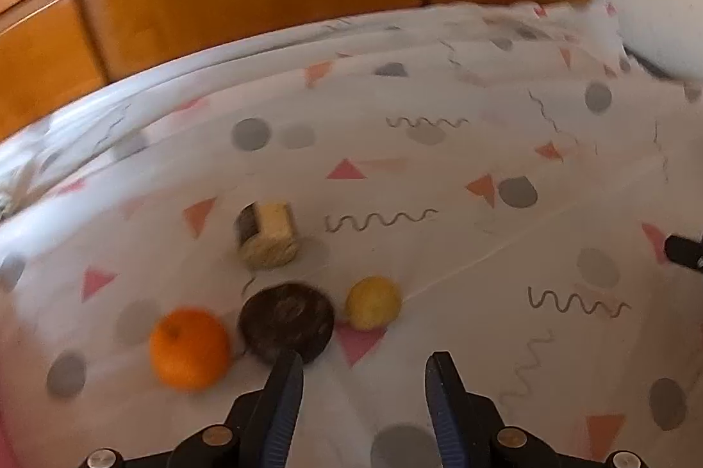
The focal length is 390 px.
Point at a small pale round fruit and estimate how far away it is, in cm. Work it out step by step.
Pixel: (373, 298)
Edge pixels: (345, 306), (400, 298)
Span in the image = sqrt((400 - 345)**2 + (306 - 298)**2) = 56 px
Actual span ~ 2.6 cm
Distance from the camera = focal length * actual span / span in the image = 390 * 2.6 / 56 = 18.1 cm
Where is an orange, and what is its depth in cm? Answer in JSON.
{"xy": [189, 344], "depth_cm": 15.3}
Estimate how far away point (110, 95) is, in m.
0.31
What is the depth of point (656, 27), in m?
0.44
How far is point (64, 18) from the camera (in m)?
0.24
